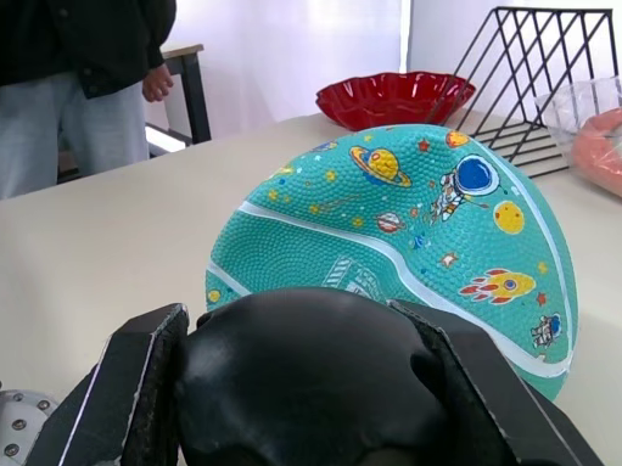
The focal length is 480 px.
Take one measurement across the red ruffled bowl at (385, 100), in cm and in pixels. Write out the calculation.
Physical size ≈ 22.4 cm
Endpoints: (319, 106), (472, 93)
Apparent size = √((472 − 319)² + (106 − 93)²) = 154 px
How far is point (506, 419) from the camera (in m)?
0.06
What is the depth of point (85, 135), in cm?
100.4
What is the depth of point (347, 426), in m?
0.06
